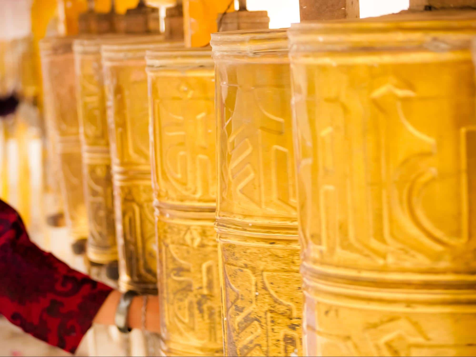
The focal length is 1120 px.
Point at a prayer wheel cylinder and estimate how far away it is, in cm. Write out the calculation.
Location: (132, 159)
Edge pixels: (126, 41), (139, 292)
Apparent span = √((139 − 126)² + (292 − 41)²) = 251 px
Real span ≈ 40.0 cm
Distance = focal length × real span ÷ apparent span = 1120 × 40.0 ÷ 251 = 178.5 cm
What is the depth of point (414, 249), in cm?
110.0
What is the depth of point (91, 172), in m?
2.039
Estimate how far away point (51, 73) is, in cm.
231.7
